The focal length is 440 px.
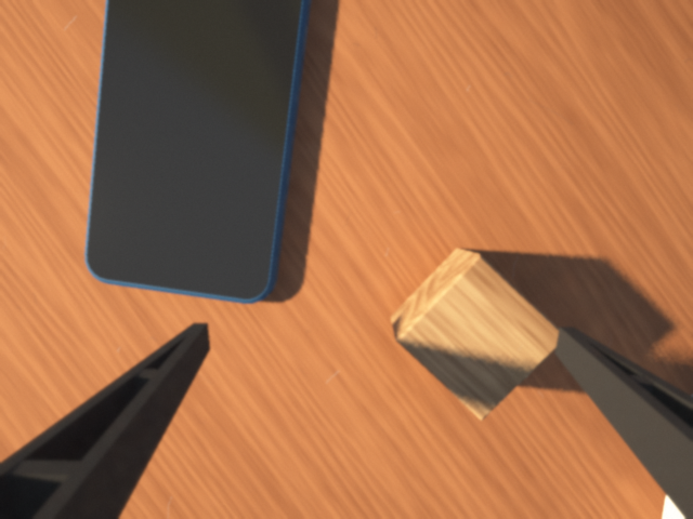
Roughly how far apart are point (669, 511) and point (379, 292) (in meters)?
0.136

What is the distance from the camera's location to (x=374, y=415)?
0.170 meters

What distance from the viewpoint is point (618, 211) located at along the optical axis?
0.159m

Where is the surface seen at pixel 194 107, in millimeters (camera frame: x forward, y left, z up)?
(157, 55, 55)

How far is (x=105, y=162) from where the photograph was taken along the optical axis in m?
0.160

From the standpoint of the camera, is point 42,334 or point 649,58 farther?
point 42,334

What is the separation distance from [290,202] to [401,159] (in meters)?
0.045

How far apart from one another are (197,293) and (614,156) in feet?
0.527

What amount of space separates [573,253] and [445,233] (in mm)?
48

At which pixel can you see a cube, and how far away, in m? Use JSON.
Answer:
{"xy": [473, 331], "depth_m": 0.129}

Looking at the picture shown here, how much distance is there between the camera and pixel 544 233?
0.529 feet

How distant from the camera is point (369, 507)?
0.568ft

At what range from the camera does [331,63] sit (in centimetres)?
16.1

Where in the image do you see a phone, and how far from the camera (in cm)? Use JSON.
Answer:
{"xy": [195, 145], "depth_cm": 15.8}

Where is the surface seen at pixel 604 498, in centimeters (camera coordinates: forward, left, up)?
(16.8, -9.9, -9.2)

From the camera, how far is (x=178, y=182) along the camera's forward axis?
0.159m

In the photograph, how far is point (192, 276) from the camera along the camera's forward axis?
0.530 ft
